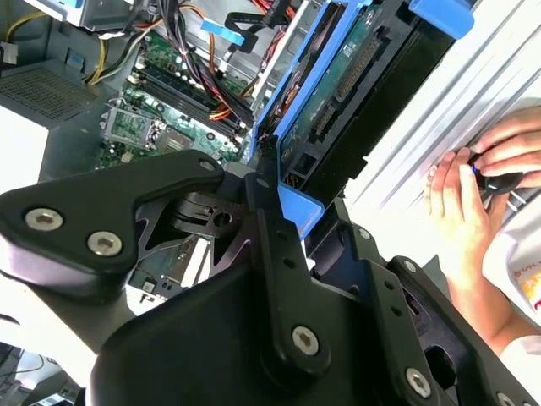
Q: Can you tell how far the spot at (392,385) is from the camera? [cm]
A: 6.4 centimetres
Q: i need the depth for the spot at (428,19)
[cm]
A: 9.5 centimetres
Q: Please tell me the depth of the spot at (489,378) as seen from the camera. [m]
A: 0.080 metres
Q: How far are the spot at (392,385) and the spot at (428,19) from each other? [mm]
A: 95 millimetres
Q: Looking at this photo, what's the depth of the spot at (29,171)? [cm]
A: 34.9 centimetres
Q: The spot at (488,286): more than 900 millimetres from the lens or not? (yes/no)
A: no
